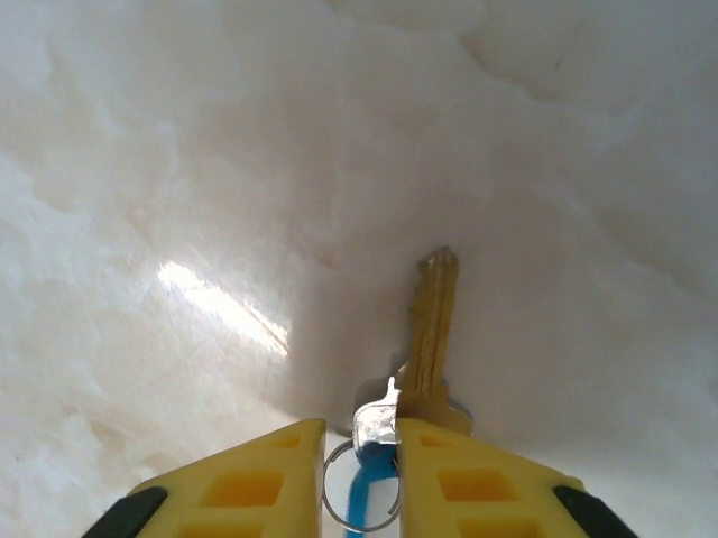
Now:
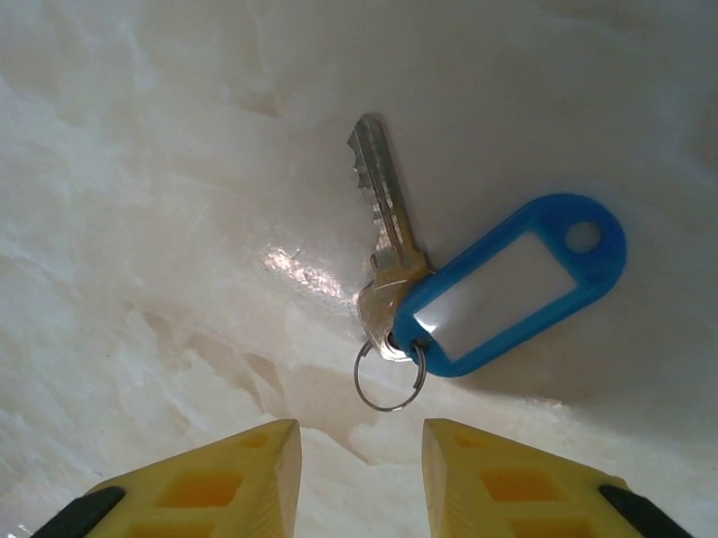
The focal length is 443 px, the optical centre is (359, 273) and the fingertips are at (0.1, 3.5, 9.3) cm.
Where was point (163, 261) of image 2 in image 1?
[137, 374]
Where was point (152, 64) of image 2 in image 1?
[190, 176]
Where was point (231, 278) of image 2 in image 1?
[226, 407]
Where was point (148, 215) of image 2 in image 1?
[130, 324]
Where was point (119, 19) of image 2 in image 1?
[161, 120]
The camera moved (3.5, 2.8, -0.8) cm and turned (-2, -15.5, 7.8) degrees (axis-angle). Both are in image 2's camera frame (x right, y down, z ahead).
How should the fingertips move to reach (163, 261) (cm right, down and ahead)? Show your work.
Match in image 1: (137, 374)
Lens distortion: small
With the camera's turn undone = (137, 374) rotated by (2, 15.5, -7.8) degrees = (286, 369)
Shift in x = 286 - 163 = 123 px
Pixels from centre = 286 - 359 = -73 px
Depth = (focal length · move right - pixels from centre · move ahead) / shift = (443 · 3.5 - (-73) · (-0.8)) / 123 = (1550.5 - 58.4) / 123 = 1492.1 / 123 = 12.1 cm
Right of the camera = (x - centre x) · depth / focal length = (163 - 359) · 12.1 / 443 = -5.4 cm
Down from the camera = (y - centre y) · depth / focal length = (261 - 273) · 12.1 / 443 = -0.3 cm
From the fingertips = (right, down, depth) - fingertips = (-5.4, -0.3, 12.1) - (0.1, 3.5, 9.3) = (-5.5, -3.8, 2.8) cm
Is that point where the fingertips would close? no
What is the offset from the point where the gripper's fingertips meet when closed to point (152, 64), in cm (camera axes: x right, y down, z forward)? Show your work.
Match in image 1: (190, 176)
Lens distortion: small
With the camera's turn undone = (190, 176) rotated by (2, 15.5, -7.8) degrees = (305, 181)
Shift in x = 305 - 152 = 153 px
Pixels from centre = 305 - 359 = -54 px
Depth = (focal length · move right - pixels from centre · move ahead) / shift = (443 · 3.5 - (-54) · (-0.8)) / 153 = (1550.5 - 43.2) / 153 = 1507.3 / 153 = 9.9 cm
Right of the camera = (x - centre x) · depth / focal length = (152 - 359) · 9.9 / 443 = -4.6 cm
Down from the camera = (y - centre y) · depth / focal length = (64 - 273) · 9.9 / 443 = -4.7 cm
From the fingertips = (right, down, depth) - fingertips = (-4.6, -4.7, 9.9) - (0.1, 3.5, 9.3) = (-4.7, -8.2, 0.6) cm
Is that point where the fingertips would close? no
